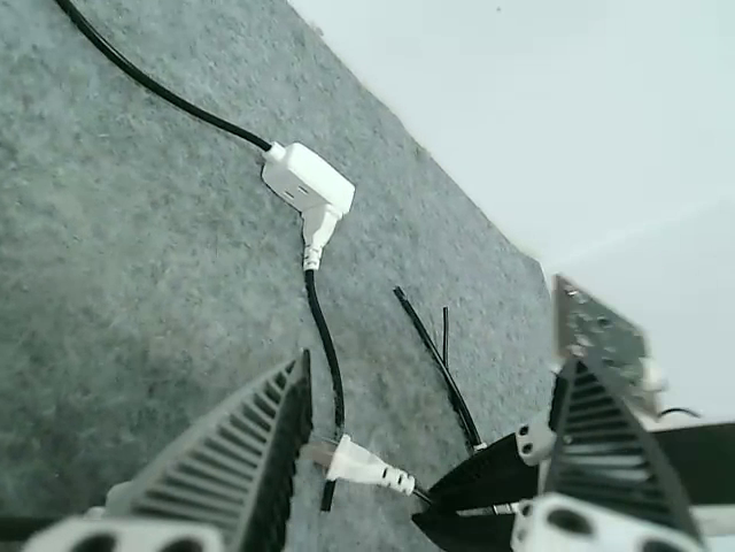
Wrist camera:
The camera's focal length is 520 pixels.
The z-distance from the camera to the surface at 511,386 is 50.2 centimetres.
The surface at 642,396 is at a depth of 15.9 centimetres.
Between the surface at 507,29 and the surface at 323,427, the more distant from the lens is the surface at 507,29.
